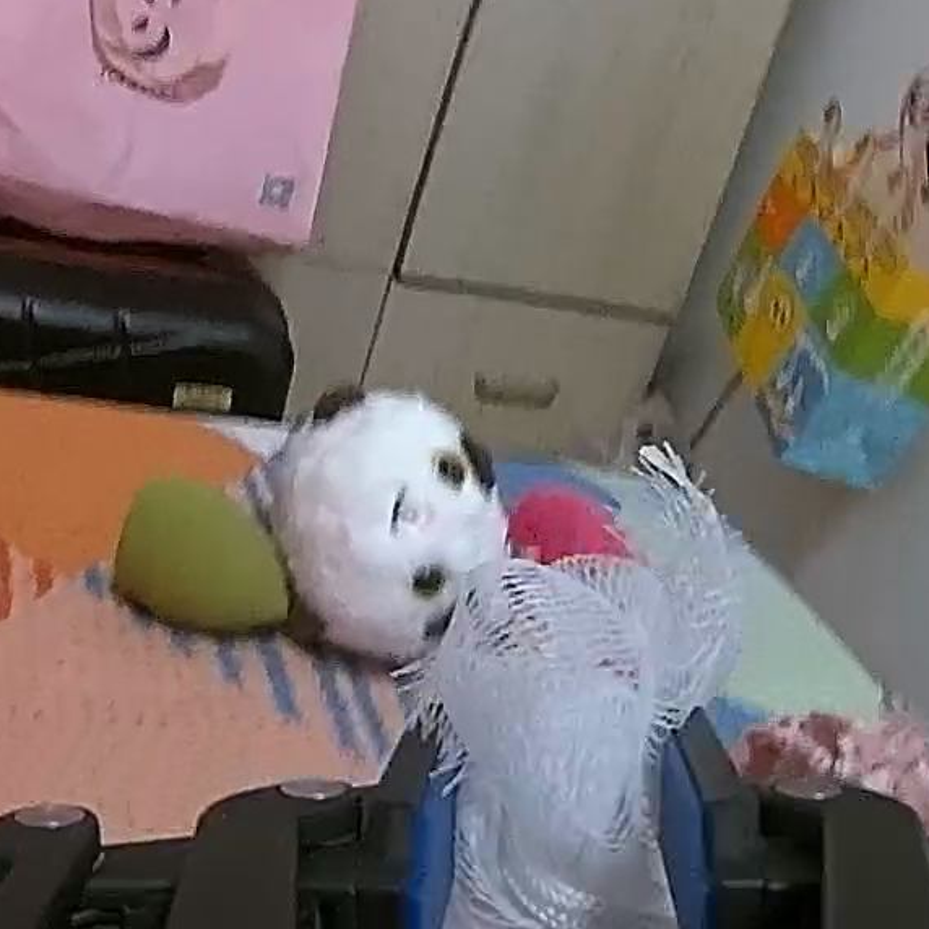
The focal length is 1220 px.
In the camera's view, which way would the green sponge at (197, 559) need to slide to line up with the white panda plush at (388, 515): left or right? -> Right
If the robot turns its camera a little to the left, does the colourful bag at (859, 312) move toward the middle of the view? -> No
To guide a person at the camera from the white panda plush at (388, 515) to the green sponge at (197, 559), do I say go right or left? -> Left
